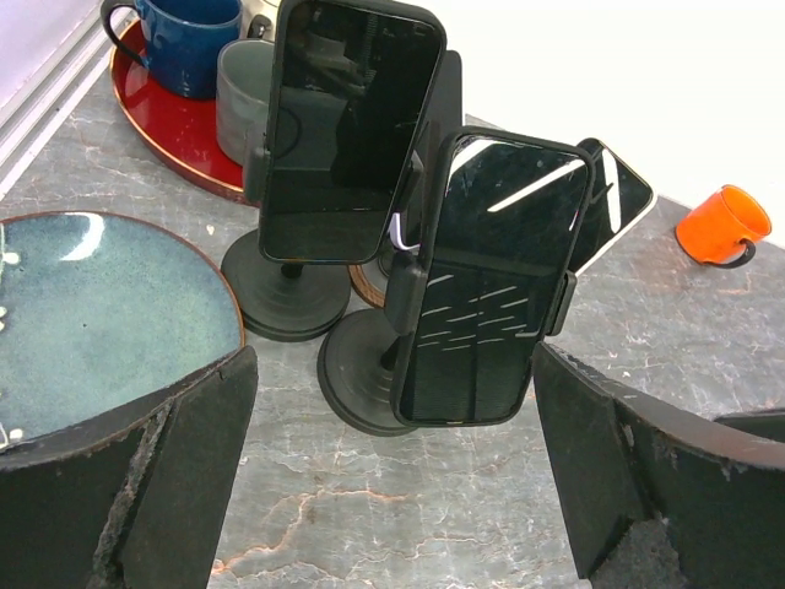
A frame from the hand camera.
**Question:** Which of the black phone near (356, 68) and the red tray near (176, 125) is closer to the fingertips of the robot arm?
A) the black phone
B) the red tray
**Answer:** A

**Question:** After a 10cm push forward along its pointing axis, is the end effector still shy of the black case near (562, 293)?
A) No
B) Yes
**Answer:** A

**Question:** What's the left-right separation from the fingertips to the round-based stand near (290, 303)?
A) 8.7cm left
B) 8.7cm right
**Answer:** A

**Question:** What is the projected distance from the fingertips to the round-based stand near (290, 303) along the approach direction?
A) 36.0cm
B) 11.3cm
C) 16.6cm
D) 24.5cm
**Answer:** C

**Question:** Tell me which way, left or right, the TCP should go for the black case near (562, 293).
A) right
B) left
**Answer:** A

